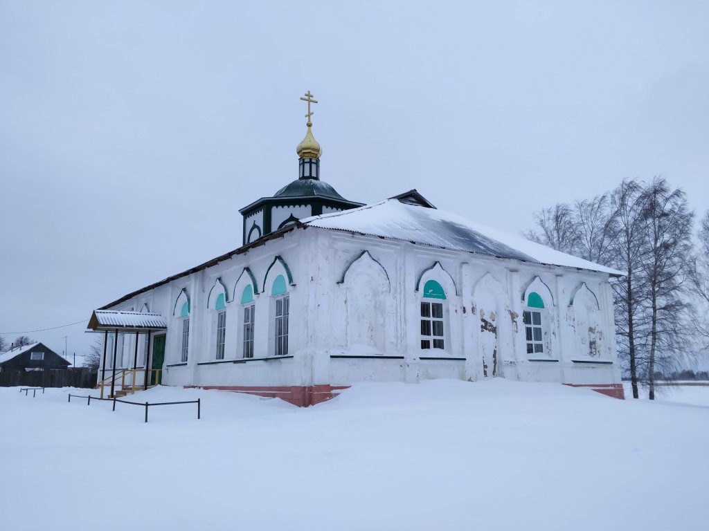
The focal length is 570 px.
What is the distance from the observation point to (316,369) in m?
11.4

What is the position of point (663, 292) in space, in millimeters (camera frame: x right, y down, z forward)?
(12058, 1040, 22078)

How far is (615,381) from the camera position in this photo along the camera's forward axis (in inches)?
664

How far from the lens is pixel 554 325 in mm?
15789

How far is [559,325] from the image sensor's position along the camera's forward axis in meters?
15.8

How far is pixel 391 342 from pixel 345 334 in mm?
1176

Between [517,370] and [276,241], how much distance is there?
7.00 m

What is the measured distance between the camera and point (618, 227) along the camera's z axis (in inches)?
973

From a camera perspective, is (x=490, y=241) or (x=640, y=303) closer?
(x=490, y=241)

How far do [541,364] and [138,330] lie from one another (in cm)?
1294

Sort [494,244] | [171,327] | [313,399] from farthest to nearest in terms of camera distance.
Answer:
1. [171,327]
2. [494,244]
3. [313,399]

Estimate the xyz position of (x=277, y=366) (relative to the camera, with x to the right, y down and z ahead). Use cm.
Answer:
(-173, 227, 1269)

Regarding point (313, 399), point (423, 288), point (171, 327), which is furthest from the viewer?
point (171, 327)

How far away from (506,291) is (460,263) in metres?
1.78

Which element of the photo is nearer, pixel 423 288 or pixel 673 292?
pixel 423 288

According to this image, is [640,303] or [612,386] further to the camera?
[640,303]

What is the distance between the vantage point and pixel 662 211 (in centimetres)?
2292

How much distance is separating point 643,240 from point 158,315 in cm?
1921

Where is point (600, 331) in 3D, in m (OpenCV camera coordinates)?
(7.38, 1.98, 16.97)

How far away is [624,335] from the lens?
23.4 meters

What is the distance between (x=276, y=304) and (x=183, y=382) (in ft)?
19.0

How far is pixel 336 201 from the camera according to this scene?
2128cm

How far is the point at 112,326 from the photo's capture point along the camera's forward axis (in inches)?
681
